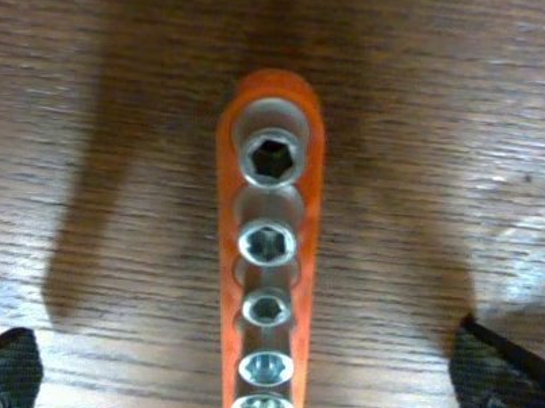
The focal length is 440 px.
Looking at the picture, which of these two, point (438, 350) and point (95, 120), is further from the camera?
point (438, 350)

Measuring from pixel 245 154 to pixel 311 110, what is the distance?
12mm

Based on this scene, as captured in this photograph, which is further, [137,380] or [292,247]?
[137,380]

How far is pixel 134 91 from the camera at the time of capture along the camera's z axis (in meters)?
0.073

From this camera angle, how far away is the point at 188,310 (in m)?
0.097

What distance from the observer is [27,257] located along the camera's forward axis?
0.299ft

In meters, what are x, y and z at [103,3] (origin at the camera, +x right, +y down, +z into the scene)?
(-0.026, -0.031, 0.066)

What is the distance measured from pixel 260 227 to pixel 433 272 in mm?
42

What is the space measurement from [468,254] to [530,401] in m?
0.027

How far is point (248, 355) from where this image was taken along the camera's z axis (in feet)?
0.256

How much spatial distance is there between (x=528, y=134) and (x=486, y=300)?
37 millimetres

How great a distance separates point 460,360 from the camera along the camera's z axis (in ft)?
0.312

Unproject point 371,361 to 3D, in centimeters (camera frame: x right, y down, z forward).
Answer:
(2.3, 3.6, 10.3)

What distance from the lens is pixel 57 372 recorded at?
0.109 metres

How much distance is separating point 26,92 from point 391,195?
68 millimetres

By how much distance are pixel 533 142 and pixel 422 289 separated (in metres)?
0.035

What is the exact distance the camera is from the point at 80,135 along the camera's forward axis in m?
0.077

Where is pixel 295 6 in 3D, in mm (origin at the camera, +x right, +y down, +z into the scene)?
(3, -30, 66)

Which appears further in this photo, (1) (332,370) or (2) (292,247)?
(1) (332,370)

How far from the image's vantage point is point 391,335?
0.326 ft

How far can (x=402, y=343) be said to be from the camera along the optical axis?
0.100 m
